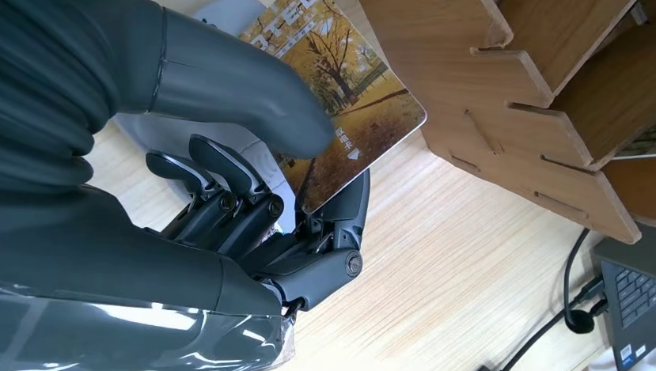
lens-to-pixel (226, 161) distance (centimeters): 15
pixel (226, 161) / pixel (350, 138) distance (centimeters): 5
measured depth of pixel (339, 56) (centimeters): 13
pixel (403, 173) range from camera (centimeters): 26
